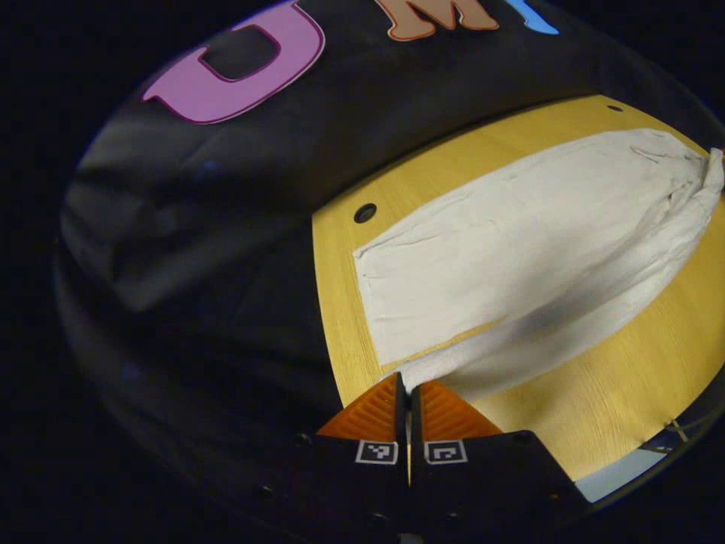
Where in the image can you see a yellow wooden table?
(643, 393)

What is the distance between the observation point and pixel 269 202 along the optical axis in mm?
445

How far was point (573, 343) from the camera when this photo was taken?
0.157m

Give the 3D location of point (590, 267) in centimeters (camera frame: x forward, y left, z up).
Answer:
(17.7, -24.8, 0.8)

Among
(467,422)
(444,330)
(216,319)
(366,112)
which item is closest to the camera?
(467,422)

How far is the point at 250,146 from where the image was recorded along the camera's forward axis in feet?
1.064

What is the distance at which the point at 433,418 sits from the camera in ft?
0.276

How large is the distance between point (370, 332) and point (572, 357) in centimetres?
24.2

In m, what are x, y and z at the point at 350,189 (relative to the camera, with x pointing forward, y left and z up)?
(0.519, 0.034, 0.211)

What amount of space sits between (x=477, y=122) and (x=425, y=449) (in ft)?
1.963

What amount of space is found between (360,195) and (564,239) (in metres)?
0.390

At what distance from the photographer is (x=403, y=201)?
0.401m

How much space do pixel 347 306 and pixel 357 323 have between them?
0.037 metres

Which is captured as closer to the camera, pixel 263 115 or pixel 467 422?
pixel 467 422

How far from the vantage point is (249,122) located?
28.5 centimetres

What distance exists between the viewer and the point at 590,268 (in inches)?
6.94

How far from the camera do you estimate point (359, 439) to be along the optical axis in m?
0.074

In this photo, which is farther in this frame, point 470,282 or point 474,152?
point 474,152
